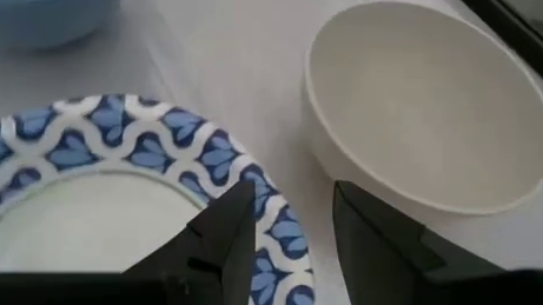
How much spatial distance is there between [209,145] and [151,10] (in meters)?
0.191

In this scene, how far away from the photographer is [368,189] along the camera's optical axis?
0.215 meters

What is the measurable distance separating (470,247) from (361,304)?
24.3 cm

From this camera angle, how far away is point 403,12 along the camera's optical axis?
273 mm

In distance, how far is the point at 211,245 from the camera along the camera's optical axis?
0.066 m

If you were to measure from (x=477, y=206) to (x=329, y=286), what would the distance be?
10.5 centimetres

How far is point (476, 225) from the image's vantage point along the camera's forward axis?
0.988 ft

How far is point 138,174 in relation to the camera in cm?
23.9

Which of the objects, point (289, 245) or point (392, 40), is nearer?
point (289, 245)

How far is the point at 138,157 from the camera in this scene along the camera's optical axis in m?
0.235

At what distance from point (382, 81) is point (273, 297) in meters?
0.194

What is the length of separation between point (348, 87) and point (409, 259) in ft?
0.819

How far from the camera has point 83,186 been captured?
0.228 metres

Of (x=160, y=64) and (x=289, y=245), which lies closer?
(x=289, y=245)

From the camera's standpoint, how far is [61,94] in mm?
282

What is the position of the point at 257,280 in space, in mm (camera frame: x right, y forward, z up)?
(-8, 211, -70)

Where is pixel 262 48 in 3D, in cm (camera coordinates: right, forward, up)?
(-0.9, 35.3, 9.8)

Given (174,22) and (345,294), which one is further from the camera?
(174,22)

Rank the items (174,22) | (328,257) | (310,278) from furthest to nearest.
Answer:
(174,22)
(328,257)
(310,278)

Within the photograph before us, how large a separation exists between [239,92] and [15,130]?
0.171m

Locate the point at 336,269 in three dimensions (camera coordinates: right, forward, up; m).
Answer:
(0.043, 0.260, -0.078)

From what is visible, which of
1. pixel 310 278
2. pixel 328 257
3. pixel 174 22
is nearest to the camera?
pixel 310 278

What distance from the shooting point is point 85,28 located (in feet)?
0.835
